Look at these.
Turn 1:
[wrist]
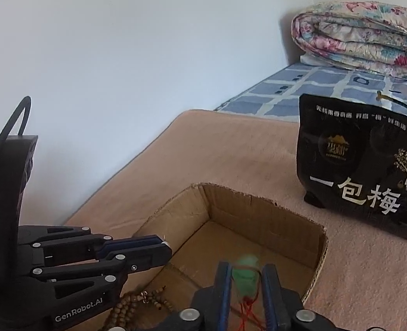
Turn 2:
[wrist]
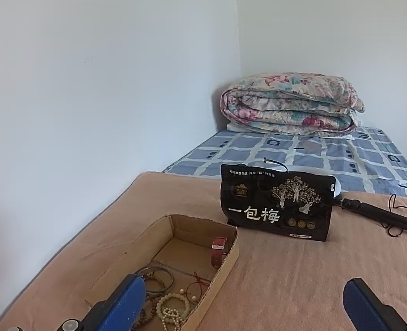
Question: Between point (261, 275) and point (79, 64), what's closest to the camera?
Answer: Point (261, 275)

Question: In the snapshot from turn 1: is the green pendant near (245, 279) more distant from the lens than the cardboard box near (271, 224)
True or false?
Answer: False

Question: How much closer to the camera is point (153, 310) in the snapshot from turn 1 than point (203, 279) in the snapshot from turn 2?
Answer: 16.6cm

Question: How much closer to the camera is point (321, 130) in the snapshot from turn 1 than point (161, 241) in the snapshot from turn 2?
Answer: 24.3cm

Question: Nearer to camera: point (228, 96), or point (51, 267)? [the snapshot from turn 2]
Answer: Point (51, 267)

